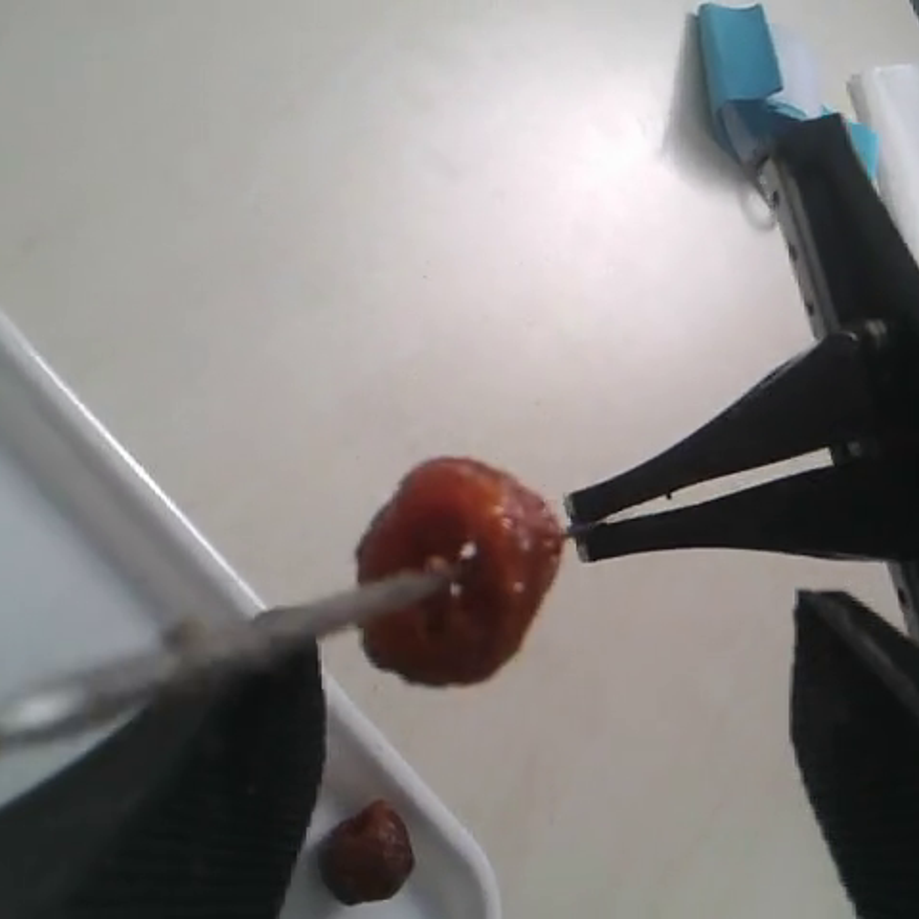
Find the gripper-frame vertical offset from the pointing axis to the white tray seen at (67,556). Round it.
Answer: Down: 4 cm
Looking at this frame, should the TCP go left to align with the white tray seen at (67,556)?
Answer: Yes
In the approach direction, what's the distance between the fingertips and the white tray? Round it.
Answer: Around 10 cm
